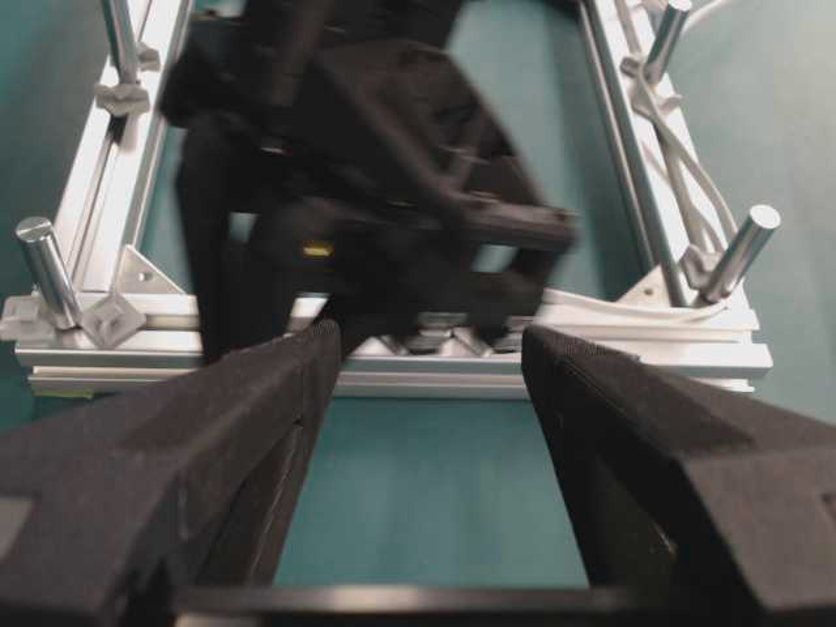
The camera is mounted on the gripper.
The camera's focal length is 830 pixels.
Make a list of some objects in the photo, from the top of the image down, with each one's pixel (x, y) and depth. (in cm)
1. metal cylindrical peg: [124, 52], 40.4 cm
2. metal cylindrical peg: [659, 55], 42.9 cm
3. white cable: [653, 111], 43.6 cm
4. aluminum profile frame: [103, 208], 37.3 cm
5. metal cylindrical peg: [763, 221], 32.0 cm
6. metal cylindrical peg: [38, 242], 28.7 cm
7. white cable: [670, 314], 35.4 cm

